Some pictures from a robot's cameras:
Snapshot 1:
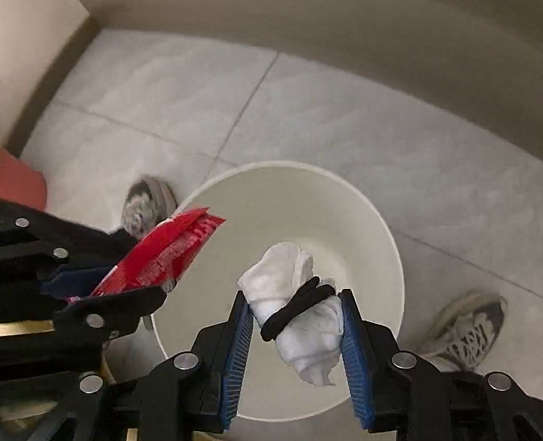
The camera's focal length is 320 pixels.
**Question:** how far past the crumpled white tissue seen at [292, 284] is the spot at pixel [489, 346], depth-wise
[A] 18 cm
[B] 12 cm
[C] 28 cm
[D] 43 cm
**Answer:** C

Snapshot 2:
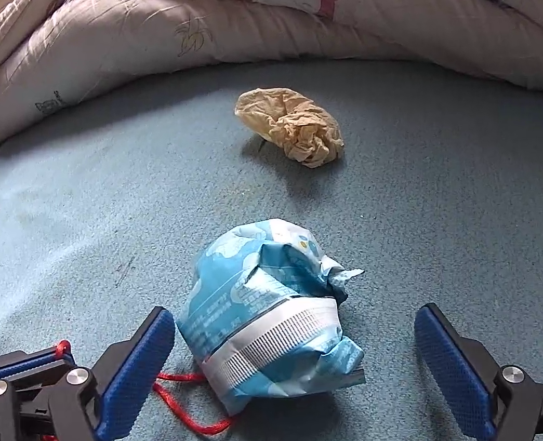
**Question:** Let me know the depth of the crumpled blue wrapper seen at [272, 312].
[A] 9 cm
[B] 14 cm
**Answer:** A

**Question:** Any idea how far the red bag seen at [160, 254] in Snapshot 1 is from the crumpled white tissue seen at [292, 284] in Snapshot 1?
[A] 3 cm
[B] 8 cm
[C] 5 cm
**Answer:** B

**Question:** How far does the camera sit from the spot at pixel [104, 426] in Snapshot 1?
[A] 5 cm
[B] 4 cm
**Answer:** A

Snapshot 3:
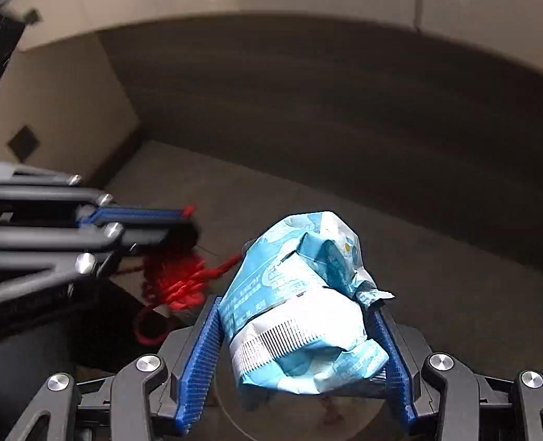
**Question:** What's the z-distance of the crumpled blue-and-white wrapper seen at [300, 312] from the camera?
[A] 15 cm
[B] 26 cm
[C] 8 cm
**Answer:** C

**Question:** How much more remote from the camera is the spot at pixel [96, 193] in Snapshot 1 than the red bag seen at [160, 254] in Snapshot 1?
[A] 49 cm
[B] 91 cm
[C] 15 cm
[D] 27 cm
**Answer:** A

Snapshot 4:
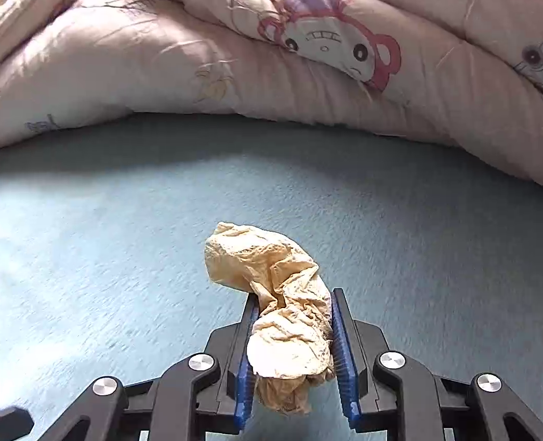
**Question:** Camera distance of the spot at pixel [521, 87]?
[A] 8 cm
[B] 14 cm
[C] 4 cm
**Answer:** B

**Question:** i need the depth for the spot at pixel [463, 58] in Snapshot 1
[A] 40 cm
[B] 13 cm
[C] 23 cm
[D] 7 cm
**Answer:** A

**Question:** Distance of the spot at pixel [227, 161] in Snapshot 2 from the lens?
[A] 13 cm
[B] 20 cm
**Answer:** B

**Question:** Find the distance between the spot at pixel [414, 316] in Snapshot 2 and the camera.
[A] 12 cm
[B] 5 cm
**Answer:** A

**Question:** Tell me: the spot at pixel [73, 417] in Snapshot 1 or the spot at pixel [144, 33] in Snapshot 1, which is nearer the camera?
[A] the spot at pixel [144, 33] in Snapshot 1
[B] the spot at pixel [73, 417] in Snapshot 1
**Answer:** B

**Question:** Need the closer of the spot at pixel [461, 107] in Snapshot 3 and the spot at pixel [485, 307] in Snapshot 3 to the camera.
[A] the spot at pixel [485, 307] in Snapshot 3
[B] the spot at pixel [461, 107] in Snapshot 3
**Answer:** B

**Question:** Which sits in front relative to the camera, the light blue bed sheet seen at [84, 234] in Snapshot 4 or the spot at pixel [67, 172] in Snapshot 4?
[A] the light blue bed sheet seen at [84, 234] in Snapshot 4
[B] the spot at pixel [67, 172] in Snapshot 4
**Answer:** A

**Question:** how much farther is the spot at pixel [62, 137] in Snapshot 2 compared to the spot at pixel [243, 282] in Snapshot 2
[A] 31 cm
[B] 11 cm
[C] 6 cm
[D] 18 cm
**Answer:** D

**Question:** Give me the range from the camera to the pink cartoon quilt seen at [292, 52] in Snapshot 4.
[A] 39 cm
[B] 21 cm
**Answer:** B

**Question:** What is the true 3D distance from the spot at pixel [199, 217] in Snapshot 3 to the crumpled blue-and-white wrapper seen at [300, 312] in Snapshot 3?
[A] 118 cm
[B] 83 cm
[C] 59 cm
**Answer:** B

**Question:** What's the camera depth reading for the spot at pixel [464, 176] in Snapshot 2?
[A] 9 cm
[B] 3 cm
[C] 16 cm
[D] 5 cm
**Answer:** C

